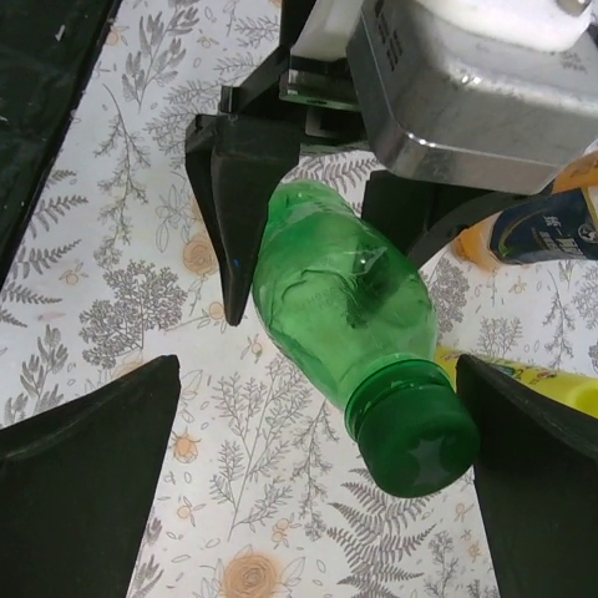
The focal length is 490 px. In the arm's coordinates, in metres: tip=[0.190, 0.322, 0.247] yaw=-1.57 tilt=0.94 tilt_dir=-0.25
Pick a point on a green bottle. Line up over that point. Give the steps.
Green bottle: pixel (340, 299)
Spot straight below the gripper: (316, 367)
Offset right in the image ≈ 0.010 m
Offset up in the image ≈ 0.021 m
Image right, in the arm's axes = (cos(yaw), sin(yaw)) = (cos(-1.57), sin(-1.57)) = (0.001, -1.000)
Image up, in the arm's axes = (-sin(yaw), cos(yaw)) = (1.000, 0.001)
Move = offset right × image right + offset up × image up = 0.010 × (0.001, -1.000) + 0.021 × (1.000, 0.001) = (0.021, -0.010) m
Target = tip + move = (0.190, 0.322) + (0.021, -0.010) = (0.211, 0.312) m
Distance to move = √(0.021² + (-0.010)²) = 0.023 m
Already lined up (within 0.02 m)? 0.023 ≥ 0.02, so no
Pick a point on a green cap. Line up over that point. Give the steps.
Green cap: pixel (417, 439)
Spot straight below the gripper: (316, 367)
Offset right in the image ≈ 0.014 m
Offset up in the image ≈ -0.014 m
Image right, in the arm's axes = (cos(yaw), sin(yaw)) = (cos(-1.57), sin(-1.57)) = (0.001, -1.000)
Image up, in the arm's axes = (-sin(yaw), cos(yaw)) = (1.000, 0.001)
Move = offset right × image right + offset up × image up = 0.014 × (0.001, -1.000) + (-0.014) × (1.000, 0.001) = (-0.014, -0.014) m
Target = tip + move = (0.190, 0.322) + (-0.014, -0.014) = (0.176, 0.308) m
Distance to move = √((-0.014)² + (-0.014)²) = 0.01980 m
Already lined up (within 0.02 m)? 0.01980 < 0.02, so yes
